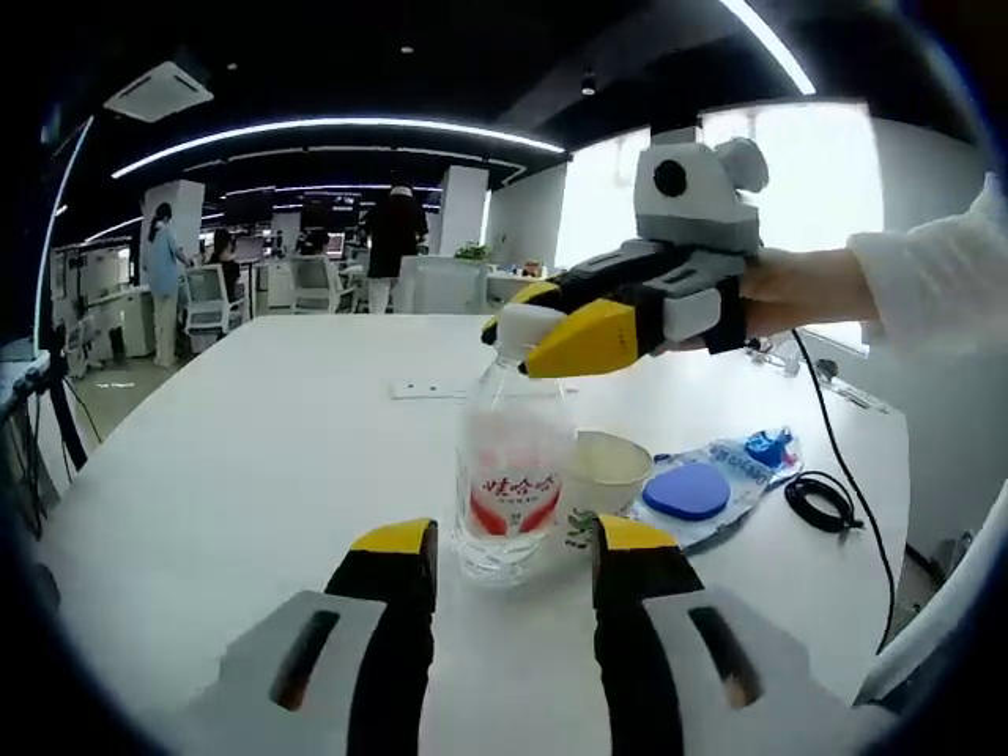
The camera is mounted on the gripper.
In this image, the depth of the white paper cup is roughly 215 mm.
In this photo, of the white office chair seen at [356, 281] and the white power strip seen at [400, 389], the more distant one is the white office chair.
